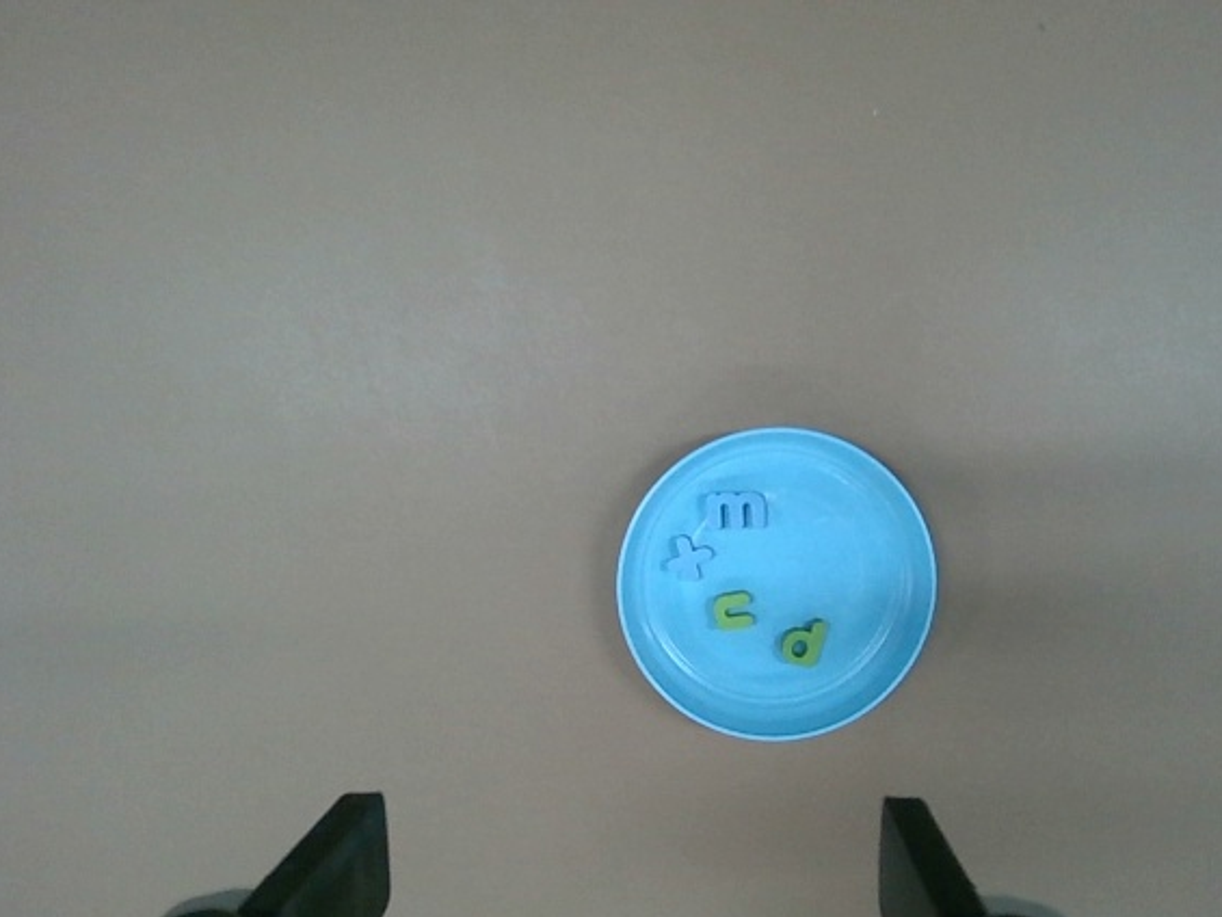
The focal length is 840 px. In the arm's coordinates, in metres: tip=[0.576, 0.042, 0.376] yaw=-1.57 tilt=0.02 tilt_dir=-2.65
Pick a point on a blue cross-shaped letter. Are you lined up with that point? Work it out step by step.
Blue cross-shaped letter: pixel (691, 556)
Going straight down, the gripper lands at: (665, 563)
Error right in the picture: about 0.017 m
Error up in the picture: about 0.004 m
Picture right, in the arm's axes = (cos(yaw), sin(yaw)) = (cos(-1.57), sin(-1.57)) = (0.001, -1.000)
Picture up, in the arm's axes = (-sin(yaw), cos(yaw)) = (1.000, 0.001)
Move = error right * picture right + error up * picture up = 0.017 * (0.001, -1.000) + 0.004 * (1.000, 0.001) = (0.004, -0.017) m
Target = tip + move = (0.576, 0.042) + (0.004, -0.017) = (0.580, 0.025) m
Length of the move = sqrt(0.004^2 + (-0.017)^2) = 0.017 m
Lined up (within 0.02 m)? 0.017 < 0.02, so yes
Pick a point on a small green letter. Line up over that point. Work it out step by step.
Small green letter: pixel (725, 606)
Going straight down, the gripper lands at: (665, 563)
Error right in the picture: about 0.038 m
Error up in the picture: about -0.028 m
Picture right, in the arm's axes = (cos(yaw), sin(yaw)) = (cos(-1.57), sin(-1.57)) = (0.001, -1.000)
Picture up, in the arm's axes = (-sin(yaw), cos(yaw)) = (1.000, 0.001)
Move = error right * picture right + error up * picture up = 0.038 * (0.001, -1.000) + (-0.028) * (1.000, 0.001) = (-0.028, -0.038) m
Target = tip + move = (0.576, 0.042) + (-0.028, -0.038) = (0.548, 0.004) m
Length of the move = sqrt((-0.028)^2 + (-0.038)^2) = 0.047 m
Lined up before moving (within 0.02 m)? 0.047 >= 0.02, so no
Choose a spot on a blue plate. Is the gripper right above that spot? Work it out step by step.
Blue plate: pixel (777, 582)
Going straight down, the gripper lands at: (665, 563)
Error right in the picture: about 0.072 m
Error up in the picture: about -0.014 m
Picture right, in the arm's axes = (cos(yaw), sin(yaw)) = (cos(-1.57), sin(-1.57)) = (0.001, -1.000)
Picture up, in the arm's axes = (-sin(yaw), cos(yaw)) = (1.000, 0.001)
Move = error right * picture right + error up * picture up = 0.072 * (0.001, -1.000) + (-0.014) * (1.000, 0.001) = (-0.014, -0.072) m
Target = tip + move = (0.576, 0.042) + (-0.014, -0.072) = (0.562, -0.030) m
Length of the move = sqrt((-0.014)^2 + (-0.072)^2) = 0.073 m
Lined up (within 0.02 m)? 0.073 >= 0.02, so no
